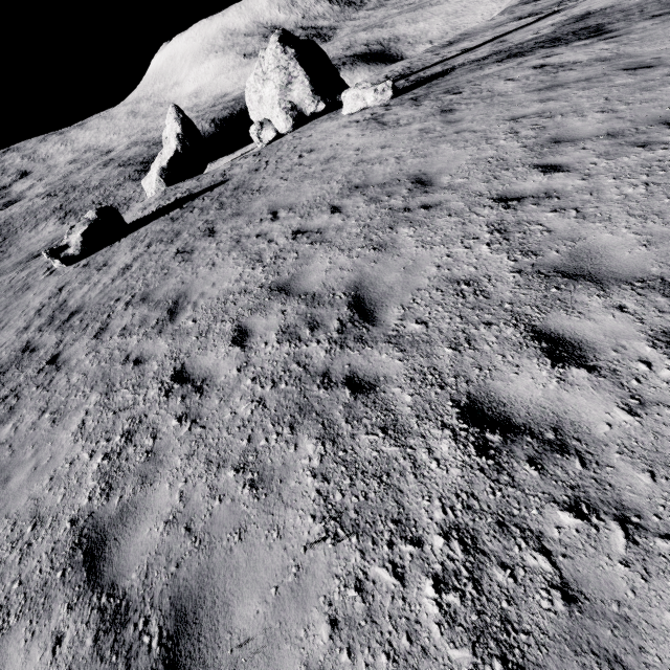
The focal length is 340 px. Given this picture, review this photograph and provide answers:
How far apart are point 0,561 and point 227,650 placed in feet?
10.1

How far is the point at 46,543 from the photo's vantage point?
354cm

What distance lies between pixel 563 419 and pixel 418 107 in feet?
45.5

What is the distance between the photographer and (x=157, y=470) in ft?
12.3

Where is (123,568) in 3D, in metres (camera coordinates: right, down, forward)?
(-1.93, 2.13, 3.05)

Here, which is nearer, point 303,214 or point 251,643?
point 251,643

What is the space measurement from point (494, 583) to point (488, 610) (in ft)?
0.51

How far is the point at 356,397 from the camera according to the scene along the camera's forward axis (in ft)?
11.8

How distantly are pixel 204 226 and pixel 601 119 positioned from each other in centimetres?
1020

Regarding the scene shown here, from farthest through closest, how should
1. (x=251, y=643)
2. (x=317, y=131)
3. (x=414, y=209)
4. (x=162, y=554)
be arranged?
(x=317, y=131) > (x=414, y=209) > (x=162, y=554) > (x=251, y=643)

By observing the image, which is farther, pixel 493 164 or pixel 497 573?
pixel 493 164

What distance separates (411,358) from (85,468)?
14.0 feet

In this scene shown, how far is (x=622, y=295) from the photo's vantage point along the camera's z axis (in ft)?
11.0

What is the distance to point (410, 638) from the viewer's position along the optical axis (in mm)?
2104

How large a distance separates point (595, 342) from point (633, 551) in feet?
5.71

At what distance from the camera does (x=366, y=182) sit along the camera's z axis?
834 cm

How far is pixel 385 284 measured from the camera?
193 inches

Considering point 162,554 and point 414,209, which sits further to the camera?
point 414,209

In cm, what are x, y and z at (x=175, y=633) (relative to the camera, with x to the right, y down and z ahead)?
(-121, 227, 254)

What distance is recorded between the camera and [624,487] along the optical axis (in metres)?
2.28

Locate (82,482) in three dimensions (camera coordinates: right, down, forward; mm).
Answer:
(-3054, 1777, 4047)

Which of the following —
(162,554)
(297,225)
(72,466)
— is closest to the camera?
(162,554)

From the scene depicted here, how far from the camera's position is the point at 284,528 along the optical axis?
2850mm
